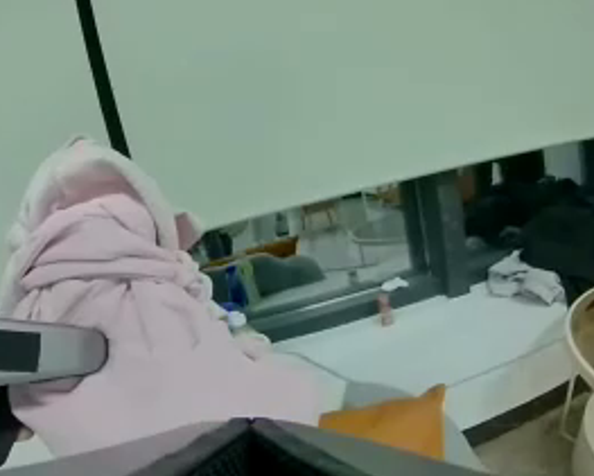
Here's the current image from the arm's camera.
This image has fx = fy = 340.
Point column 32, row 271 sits 0.175 m from the camera.
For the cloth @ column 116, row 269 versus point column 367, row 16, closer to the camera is the cloth @ column 116, row 269.
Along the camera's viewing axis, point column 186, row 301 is 0.199 m out.
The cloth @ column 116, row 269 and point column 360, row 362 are 0.753 m apart.
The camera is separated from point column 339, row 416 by 0.434 m.
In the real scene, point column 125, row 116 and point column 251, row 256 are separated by 0.783 m, point to point.
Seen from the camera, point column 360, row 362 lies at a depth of 0.826 m.
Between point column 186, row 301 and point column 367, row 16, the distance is 0.848 m.
